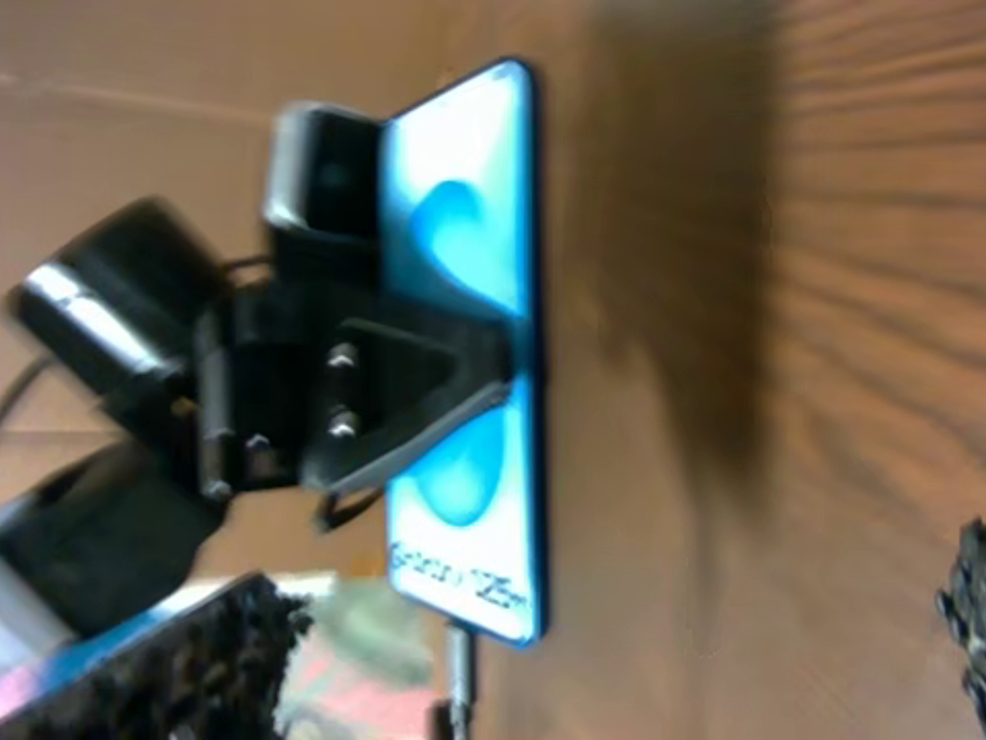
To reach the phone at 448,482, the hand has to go left.
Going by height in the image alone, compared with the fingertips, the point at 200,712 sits lower.
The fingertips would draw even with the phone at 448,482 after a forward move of 9.8 centimetres.
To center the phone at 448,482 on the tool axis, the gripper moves 4.4 centimetres left and 4.5 centimetres down.
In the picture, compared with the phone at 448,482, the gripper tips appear lower.
